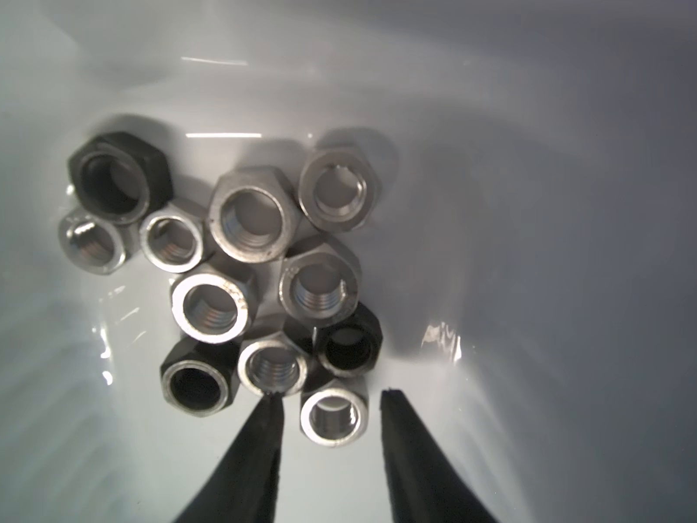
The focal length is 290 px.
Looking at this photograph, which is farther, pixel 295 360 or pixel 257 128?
pixel 295 360

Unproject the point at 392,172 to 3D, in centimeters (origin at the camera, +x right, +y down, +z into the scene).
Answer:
(1.2, -2.4, 8.6)

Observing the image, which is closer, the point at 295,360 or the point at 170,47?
the point at 170,47

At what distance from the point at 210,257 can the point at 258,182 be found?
2.9 centimetres

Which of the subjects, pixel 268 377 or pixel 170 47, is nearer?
pixel 170 47

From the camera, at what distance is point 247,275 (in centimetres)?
9.0

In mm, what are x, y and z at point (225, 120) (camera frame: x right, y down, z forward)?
(-32, -35, 74)

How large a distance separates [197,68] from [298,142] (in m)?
0.03

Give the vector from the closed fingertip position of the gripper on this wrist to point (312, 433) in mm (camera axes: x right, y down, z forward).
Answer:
(-5, 8, 8)

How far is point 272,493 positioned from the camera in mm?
70

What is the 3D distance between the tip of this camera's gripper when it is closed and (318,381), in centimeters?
1.2

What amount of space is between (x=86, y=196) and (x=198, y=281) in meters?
0.03

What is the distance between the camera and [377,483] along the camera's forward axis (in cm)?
13.4

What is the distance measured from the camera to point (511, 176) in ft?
0.29

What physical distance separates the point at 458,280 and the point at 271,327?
6.4 centimetres

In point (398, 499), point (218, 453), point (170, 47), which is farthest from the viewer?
point (218, 453)

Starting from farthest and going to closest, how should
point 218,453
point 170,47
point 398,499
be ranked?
point 218,453, point 398,499, point 170,47

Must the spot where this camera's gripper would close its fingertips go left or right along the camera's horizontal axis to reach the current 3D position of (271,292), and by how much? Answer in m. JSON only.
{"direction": "left", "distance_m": 0.018}

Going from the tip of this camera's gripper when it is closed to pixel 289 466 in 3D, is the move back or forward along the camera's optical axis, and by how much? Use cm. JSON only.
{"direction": "forward", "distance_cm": 2.9}

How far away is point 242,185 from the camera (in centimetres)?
7.4

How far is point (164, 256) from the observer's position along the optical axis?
0.267 ft

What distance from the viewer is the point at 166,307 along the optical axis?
0.09 m

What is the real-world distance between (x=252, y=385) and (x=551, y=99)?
0.12 metres

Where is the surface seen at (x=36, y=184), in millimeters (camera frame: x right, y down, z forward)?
(-88, -20, 75)

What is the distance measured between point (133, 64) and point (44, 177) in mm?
40

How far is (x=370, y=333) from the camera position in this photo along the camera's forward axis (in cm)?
9.6

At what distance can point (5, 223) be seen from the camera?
76mm
